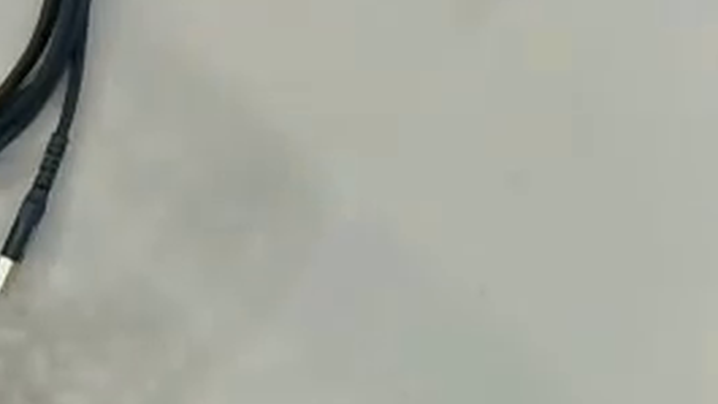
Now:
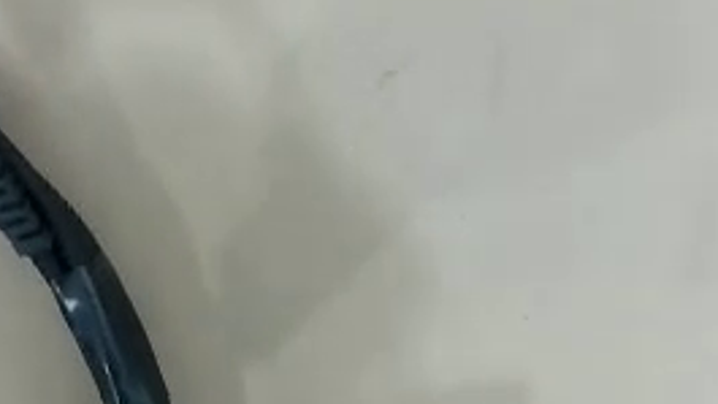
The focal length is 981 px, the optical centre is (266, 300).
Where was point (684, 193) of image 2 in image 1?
out of view
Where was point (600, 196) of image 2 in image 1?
out of view
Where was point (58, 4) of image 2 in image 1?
out of view
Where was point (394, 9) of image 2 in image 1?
out of view
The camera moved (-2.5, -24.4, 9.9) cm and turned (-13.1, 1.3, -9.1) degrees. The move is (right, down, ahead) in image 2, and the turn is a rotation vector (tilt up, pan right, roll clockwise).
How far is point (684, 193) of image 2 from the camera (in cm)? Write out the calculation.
In image 1: out of view, so can't triangulate
Depth by eye ≈ 19.0 cm
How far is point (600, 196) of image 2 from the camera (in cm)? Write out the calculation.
In image 1: out of view, so can't triangulate
Depth by eye ≈ 18.9 cm
